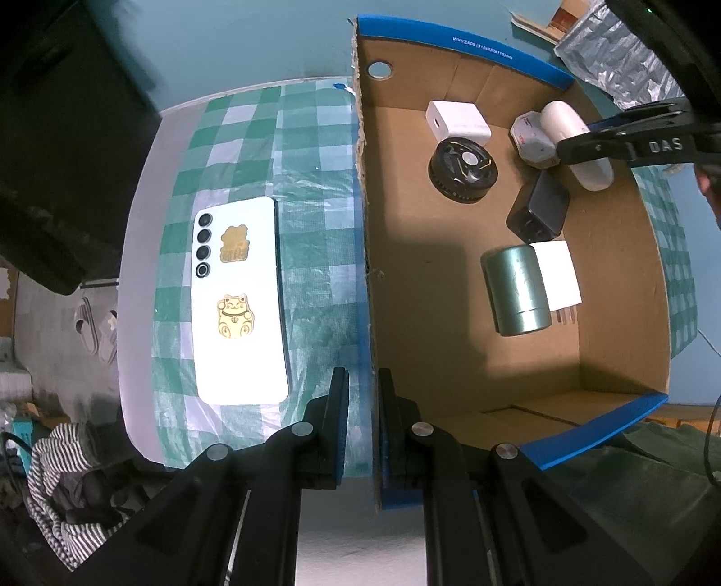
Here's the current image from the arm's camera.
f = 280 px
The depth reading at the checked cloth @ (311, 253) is 8 inches.
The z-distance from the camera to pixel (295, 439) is 3 inches.
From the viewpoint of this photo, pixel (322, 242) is 8 inches away.
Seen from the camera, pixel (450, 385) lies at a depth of 8 inches.
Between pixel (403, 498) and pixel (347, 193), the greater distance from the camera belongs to pixel (347, 193).
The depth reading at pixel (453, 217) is 9 inches.
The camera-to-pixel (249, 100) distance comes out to 9 inches.
